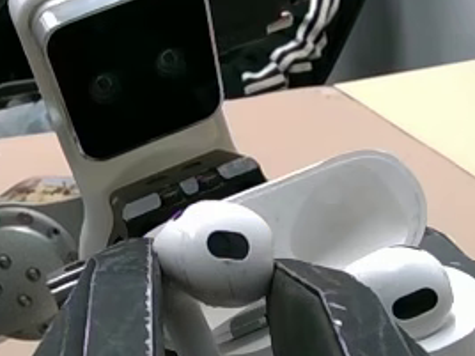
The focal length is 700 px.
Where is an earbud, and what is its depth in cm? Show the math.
Pixel: (406, 277)
Endpoints: (377, 251), (445, 319)
Size in pixels = √((445 − 377)² + (319 − 251)²) = 96 px
True size ≈ 1.5 cm
Distance from the camera = focal length × true size ÷ size in pixels = 700 × 1.5 ÷ 96 = 10.9 cm
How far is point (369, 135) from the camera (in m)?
0.660
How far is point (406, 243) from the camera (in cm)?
13.8
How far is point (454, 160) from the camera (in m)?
0.593
